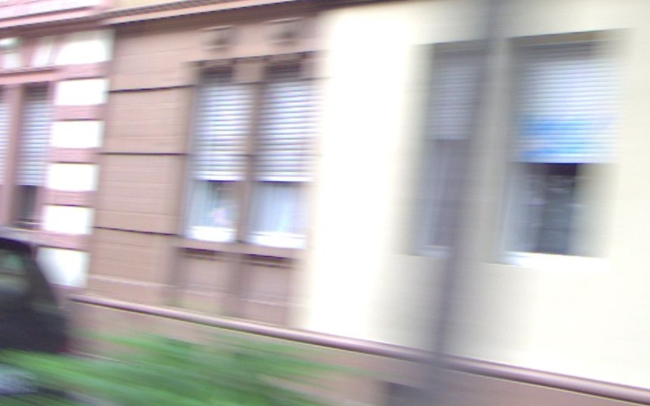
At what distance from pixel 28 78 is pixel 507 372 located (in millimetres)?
8107

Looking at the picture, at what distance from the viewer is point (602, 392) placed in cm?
572

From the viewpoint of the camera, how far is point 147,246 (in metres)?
9.62

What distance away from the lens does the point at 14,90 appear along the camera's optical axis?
11.8 m

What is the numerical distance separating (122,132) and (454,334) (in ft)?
27.0

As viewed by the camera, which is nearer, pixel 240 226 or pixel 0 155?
pixel 240 226

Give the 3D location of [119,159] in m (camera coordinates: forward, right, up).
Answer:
(10.20, -2.47, 0.48)

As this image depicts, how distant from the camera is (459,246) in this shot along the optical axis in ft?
8.73

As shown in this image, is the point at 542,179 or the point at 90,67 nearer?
the point at 542,179

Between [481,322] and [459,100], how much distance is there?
2.47 feet

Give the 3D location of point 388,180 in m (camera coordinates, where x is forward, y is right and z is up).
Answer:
(7.48, 0.62, 0.21)

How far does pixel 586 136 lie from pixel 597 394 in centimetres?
211

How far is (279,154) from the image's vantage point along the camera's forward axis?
8.75 metres

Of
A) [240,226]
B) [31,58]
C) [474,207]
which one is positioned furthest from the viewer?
[31,58]

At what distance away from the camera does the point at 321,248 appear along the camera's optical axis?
7902 millimetres

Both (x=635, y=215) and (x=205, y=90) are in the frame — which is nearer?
(x=635, y=215)

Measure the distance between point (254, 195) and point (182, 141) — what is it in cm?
119

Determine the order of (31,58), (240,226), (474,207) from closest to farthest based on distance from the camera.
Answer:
1. (474,207)
2. (240,226)
3. (31,58)

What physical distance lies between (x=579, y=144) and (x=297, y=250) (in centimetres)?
306

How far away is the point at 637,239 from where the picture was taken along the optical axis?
5841mm

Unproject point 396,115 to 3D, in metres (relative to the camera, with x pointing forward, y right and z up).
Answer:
(7.58, 0.70, 0.80)

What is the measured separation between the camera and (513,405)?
6.17 meters

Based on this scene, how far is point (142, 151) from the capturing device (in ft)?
32.5
